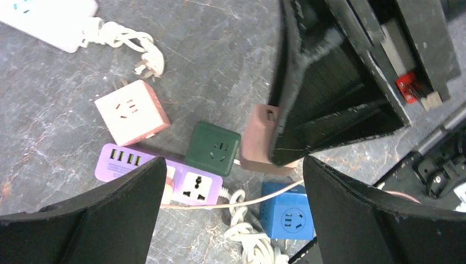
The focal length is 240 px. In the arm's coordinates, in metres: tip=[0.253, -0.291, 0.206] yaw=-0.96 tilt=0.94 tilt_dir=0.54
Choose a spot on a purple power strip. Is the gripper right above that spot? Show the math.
Purple power strip: pixel (120, 159)
Where the gripper would land: (223, 154)
Offset right in the picture ≈ -0.130 m
Offset up in the picture ≈ -0.006 m
Picture right, in the arm's axes = (cos(yaw), sin(yaw)) = (cos(-0.96), sin(-0.96)) = (0.574, -0.819)
Picture up, in the arm's axes = (-sin(yaw), cos(yaw)) = (0.819, 0.574)
Move = offset right × picture right + offset up × picture up = -0.130 × (0.574, -0.819) + (-0.006) × (0.819, 0.574) = (-0.080, 0.103) m
New position = tip + move = (0.253, -0.291) + (-0.080, 0.103) = (0.173, -0.188) m
Distance to move = √((-0.080)² + 0.103²) = 0.130 m
Lined up (within 0.02 m)? 0.130 ≥ 0.02, so no
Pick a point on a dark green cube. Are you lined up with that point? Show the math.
Dark green cube: pixel (214, 144)
Where the gripper would land: (223, 154)
Offset right in the picture ≈ -0.011 m
Offset up in the picture ≈ 0.012 m
Picture right, in the arm's axes = (cos(yaw), sin(yaw)) = (cos(-0.96), sin(-0.96)) = (0.574, -0.819)
Picture up, in the arm's axes = (-sin(yaw), cos(yaw)) = (0.819, 0.574)
Move = offset right × picture right + offset up × picture up = -0.011 × (0.574, -0.819) + 0.012 × (0.819, 0.574) = (0.004, 0.016) m
New position = tip + move = (0.253, -0.291) + (0.004, 0.016) = (0.257, -0.275) m
Distance to move = √(0.004² + 0.016²) = 0.016 m
Lined up (within 0.02 m)? 0.016 < 0.02, so yes
